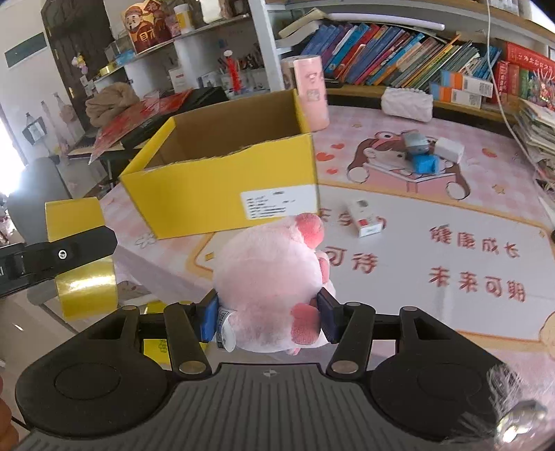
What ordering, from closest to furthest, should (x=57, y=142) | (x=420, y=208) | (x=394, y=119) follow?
(x=420, y=208), (x=394, y=119), (x=57, y=142)

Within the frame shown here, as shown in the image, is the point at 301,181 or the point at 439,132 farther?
the point at 439,132

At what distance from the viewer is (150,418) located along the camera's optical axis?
37mm

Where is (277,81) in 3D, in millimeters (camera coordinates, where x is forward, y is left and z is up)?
(663, -27, 431)

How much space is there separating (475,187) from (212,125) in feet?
1.54

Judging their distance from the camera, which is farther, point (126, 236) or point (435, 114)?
point (435, 114)

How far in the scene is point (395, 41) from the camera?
18.95 inches

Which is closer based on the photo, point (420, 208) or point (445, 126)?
point (420, 208)

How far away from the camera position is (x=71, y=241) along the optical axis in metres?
0.12

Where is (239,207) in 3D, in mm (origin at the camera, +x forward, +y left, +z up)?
(318, 36, 29)

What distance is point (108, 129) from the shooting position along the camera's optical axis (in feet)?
2.92

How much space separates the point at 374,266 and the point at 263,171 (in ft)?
0.53

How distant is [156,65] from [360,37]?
41.38 inches

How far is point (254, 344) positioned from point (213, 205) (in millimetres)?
227

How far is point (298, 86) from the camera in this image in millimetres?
451

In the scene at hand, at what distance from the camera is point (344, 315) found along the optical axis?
0.09m

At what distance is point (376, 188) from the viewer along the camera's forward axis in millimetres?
350

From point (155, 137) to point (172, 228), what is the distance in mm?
158

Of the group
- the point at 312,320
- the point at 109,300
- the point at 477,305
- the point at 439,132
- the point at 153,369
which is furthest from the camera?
the point at 439,132

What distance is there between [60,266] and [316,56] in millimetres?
528

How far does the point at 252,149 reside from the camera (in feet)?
0.86

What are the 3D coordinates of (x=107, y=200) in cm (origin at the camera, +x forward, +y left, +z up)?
(50.5, 36.5, 6.8)

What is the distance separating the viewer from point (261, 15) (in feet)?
1.70
